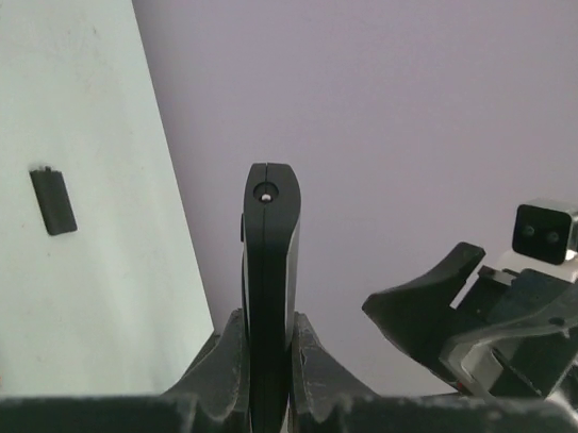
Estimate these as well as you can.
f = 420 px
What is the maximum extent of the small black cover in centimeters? About 6.0cm.
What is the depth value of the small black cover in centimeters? About 36.2cm.
